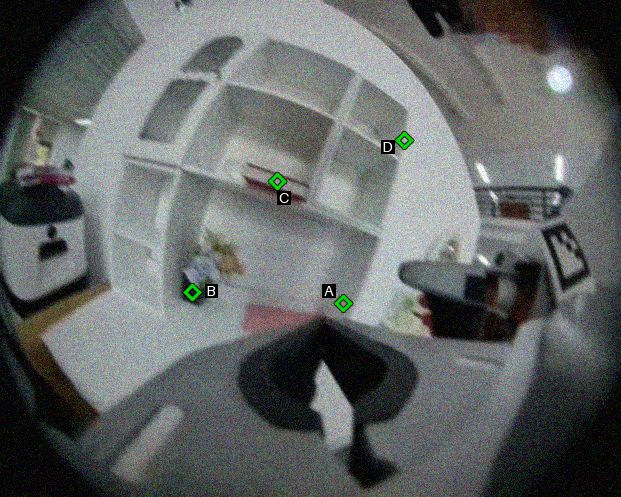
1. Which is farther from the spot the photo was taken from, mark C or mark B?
mark B
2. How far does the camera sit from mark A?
638 mm
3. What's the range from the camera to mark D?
491 mm
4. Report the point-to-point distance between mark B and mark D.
1115 mm
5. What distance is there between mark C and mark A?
562 mm
